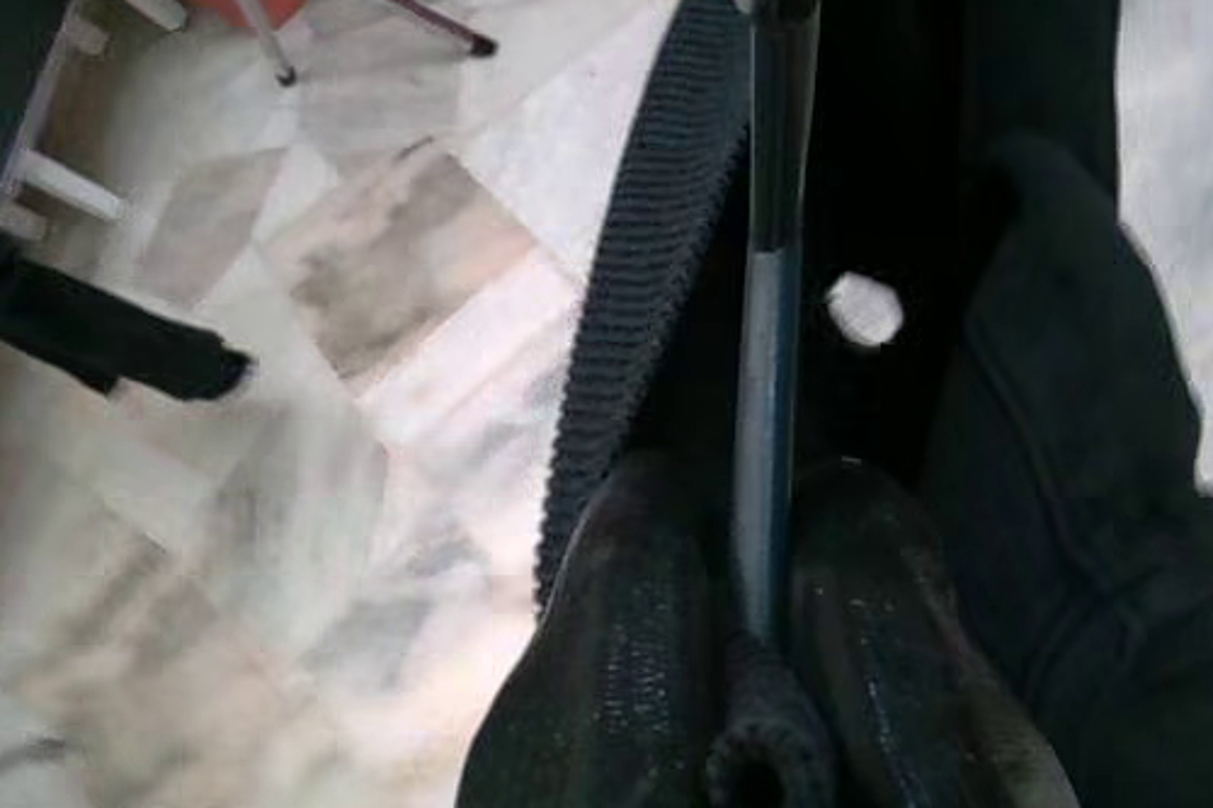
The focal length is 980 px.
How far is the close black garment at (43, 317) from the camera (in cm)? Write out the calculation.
Real size ≈ 8.8 cm
Edge pixels: (28, 352), (64, 275)
Size in the image = √((64 - 28)² + (352 - 275)²) = 85 px
Depth = focal length × real size / size in the image = 980 × 8.8 / 85 = 101.5 cm
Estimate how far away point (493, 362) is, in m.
1.15
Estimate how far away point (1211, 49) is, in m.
0.88
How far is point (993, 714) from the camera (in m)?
0.06
